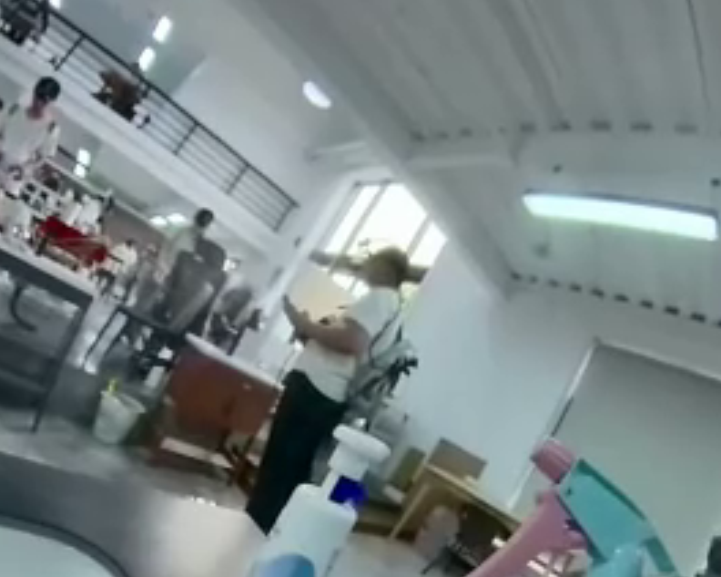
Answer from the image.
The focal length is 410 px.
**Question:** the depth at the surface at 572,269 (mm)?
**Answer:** 3609 millimeters

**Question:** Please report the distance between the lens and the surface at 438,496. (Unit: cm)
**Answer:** 311.3 centimeters

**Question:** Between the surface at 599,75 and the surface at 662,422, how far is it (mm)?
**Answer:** 2700 millimeters

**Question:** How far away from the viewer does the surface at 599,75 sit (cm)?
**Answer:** 190.7 centimeters

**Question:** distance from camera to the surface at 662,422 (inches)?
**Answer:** 110.6 inches

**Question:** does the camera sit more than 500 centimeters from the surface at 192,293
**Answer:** No

